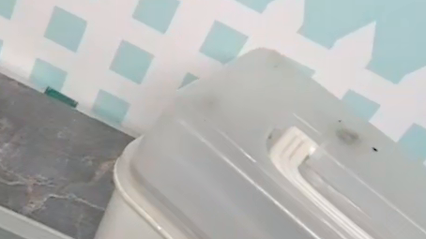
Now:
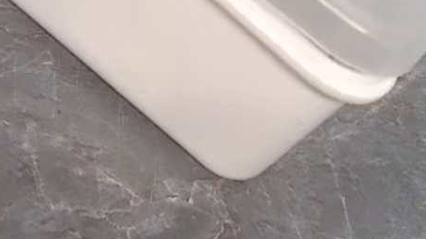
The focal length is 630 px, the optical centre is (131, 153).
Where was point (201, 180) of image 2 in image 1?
out of view
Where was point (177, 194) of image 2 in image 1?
out of view
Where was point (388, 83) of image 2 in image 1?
out of view
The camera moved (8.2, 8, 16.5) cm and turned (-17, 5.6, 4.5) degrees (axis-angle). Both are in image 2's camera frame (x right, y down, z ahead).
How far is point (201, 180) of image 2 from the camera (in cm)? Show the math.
In image 1: out of view, so can't triangulate
Estimated depth ≈ 24.5 cm
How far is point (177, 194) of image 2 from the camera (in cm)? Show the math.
In image 1: out of view, so can't triangulate
Estimated depth ≈ 23.7 cm
